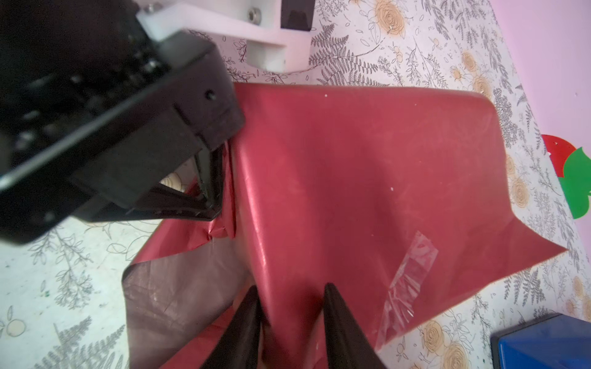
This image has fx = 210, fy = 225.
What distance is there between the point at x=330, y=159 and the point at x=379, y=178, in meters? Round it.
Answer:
approx. 0.03m
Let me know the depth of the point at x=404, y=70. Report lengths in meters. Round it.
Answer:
approx. 0.25m
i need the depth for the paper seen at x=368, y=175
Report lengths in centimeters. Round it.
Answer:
approx. 11cm
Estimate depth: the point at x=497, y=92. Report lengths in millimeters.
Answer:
approx. 310mm
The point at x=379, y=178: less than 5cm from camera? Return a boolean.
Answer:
false
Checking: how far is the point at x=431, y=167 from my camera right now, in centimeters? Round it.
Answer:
approx. 13cm
